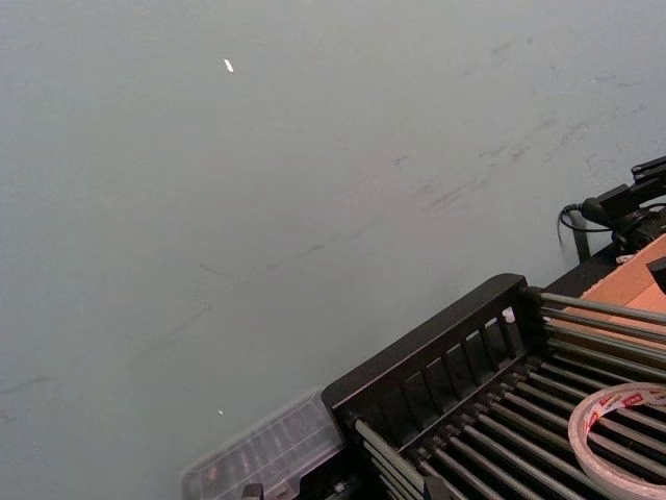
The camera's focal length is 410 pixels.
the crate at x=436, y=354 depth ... 41 cm
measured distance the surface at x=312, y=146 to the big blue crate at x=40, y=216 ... Not in frame
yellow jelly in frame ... Nope
